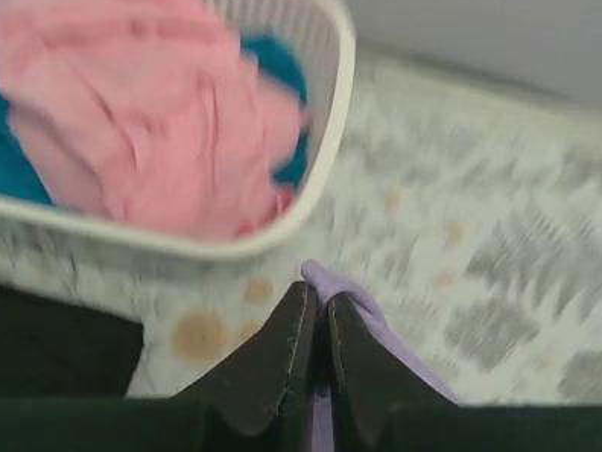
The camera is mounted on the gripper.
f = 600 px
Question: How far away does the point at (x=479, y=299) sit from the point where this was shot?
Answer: around 46.4 cm

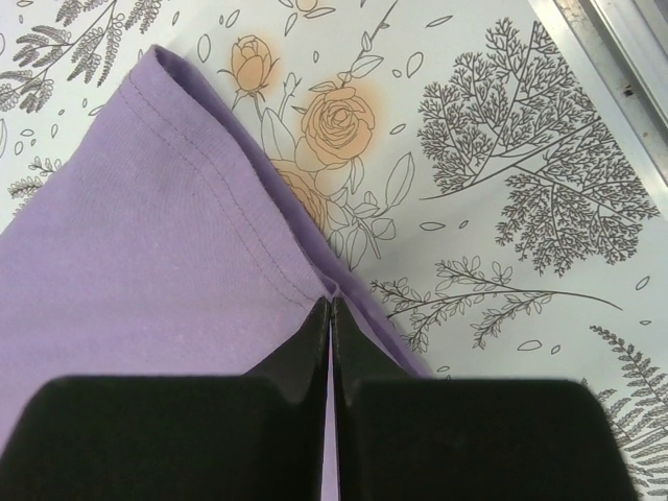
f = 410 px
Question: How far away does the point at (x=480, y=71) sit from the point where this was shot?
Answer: around 13.7 cm

